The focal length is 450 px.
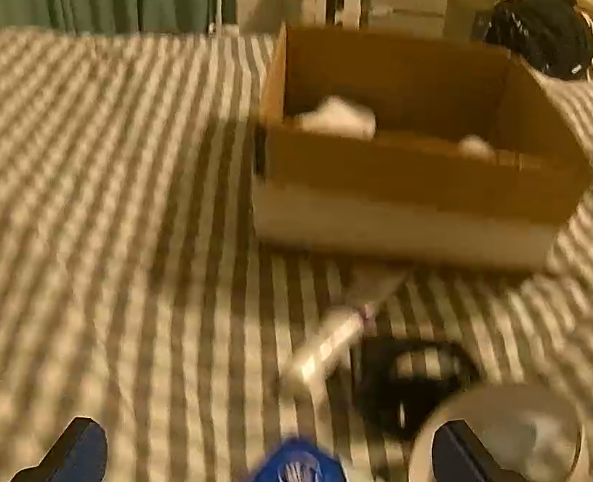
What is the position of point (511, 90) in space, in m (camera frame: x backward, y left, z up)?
(-0.359, -0.195, 0.142)

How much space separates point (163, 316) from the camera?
0.808 ft

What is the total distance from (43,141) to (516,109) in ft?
1.276

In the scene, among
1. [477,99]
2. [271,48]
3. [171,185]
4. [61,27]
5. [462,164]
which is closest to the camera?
[462,164]

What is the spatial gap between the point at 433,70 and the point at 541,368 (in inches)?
10.64

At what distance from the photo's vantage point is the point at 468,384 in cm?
20.3

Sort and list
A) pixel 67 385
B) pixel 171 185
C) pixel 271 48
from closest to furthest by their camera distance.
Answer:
pixel 67 385 → pixel 171 185 → pixel 271 48

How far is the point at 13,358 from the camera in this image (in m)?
0.160

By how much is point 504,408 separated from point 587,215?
0.780ft

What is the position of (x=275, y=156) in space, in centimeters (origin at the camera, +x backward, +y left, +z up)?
(-24.4, 1.1, 4.7)

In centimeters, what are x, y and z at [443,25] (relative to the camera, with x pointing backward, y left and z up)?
(-185.9, -69.6, 103.3)

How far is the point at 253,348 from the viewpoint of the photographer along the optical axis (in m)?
0.247

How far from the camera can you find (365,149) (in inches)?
9.27

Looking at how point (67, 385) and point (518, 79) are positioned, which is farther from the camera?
point (518, 79)

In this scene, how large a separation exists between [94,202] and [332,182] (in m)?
0.167

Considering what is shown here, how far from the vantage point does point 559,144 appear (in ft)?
0.911

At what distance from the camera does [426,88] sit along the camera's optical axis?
0.387 metres

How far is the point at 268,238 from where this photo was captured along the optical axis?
292 millimetres

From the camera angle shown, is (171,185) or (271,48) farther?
(271,48)

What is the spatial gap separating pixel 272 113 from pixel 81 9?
2.112 metres

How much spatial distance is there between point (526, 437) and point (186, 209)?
26.2 cm

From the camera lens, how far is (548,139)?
29.5 centimetres

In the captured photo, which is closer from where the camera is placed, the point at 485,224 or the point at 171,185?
the point at 485,224
